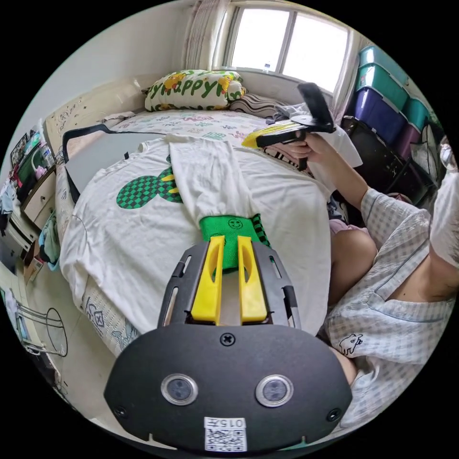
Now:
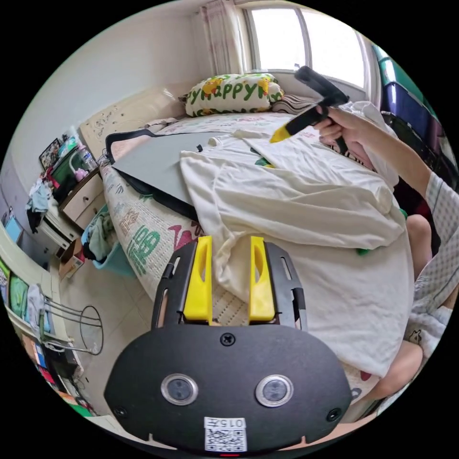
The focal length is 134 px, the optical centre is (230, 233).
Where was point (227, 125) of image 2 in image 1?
[171, 125]
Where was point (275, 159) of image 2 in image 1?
[179, 168]
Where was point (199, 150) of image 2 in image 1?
[125, 158]
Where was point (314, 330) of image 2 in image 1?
hidden
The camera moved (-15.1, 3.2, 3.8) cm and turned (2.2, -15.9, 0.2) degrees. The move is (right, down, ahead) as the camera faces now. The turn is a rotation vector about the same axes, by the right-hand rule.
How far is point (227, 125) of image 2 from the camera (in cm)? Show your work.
Match in image 1: (171, 125)
Lens distortion: too large to triangulate
Depth by eye ≈ 62.3 cm
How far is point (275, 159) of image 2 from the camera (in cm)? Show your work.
Match in image 1: (179, 168)
Lens distortion: too large to triangulate
Depth by eye ≈ 28.8 cm
